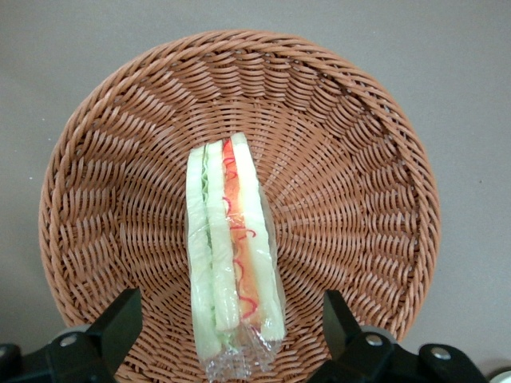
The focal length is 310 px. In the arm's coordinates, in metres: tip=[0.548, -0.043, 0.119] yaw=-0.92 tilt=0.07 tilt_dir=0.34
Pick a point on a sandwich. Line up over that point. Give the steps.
Sandwich: at (232, 264)
Spot straight below the gripper: (234, 293)
Error right in the picture ≈ -0.002 m
Error up in the picture ≈ 0.013 m
Picture right, in the arm's axes = (cos(yaw), sin(yaw)) = (cos(-0.92), sin(-0.92)) = (0.606, -0.796)
Picture up, in the arm's axes = (-sin(yaw), cos(yaw)) = (0.796, 0.606)
Move = error right × picture right + error up × picture up = -0.002 × (0.606, -0.796) + 0.013 × (0.796, 0.606) = (0.009, 0.009) m
Target = tip + move = (0.548, -0.043) + (0.009, 0.009) = (0.557, -0.034) m
Length of the move = √(0.009² + 0.009²) = 0.013 m
Lined up to begin with (within 0.02 m)? 0.013 < 0.02, so yes
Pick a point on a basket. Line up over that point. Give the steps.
Basket: at (97, 176)
Spot straight below the gripper: (234, 293)
Error right in the picture ≈ -0.111 m
Error up in the picture ≈ 0.061 m
Picture right, in the arm's axes = (cos(yaw), sin(yaw)) = (cos(-0.92), sin(-0.92)) = (0.606, -0.796)
Picture up, in the arm's axes = (-sin(yaw), cos(yaw)) = (0.796, 0.606)
Move = error right × picture right + error up × picture up = -0.111 × (0.606, -0.796) + 0.061 × (0.796, 0.606) = (-0.019, 0.125) m
Target = tip + move = (0.548, -0.043) + (-0.019, 0.125) = (0.529, 0.082) m
Length of the move = √((-0.019)² + 0.125²) = 0.126 m
Lined up to begin with (within 0.02 m)? 0.126 ≥ 0.02, so no
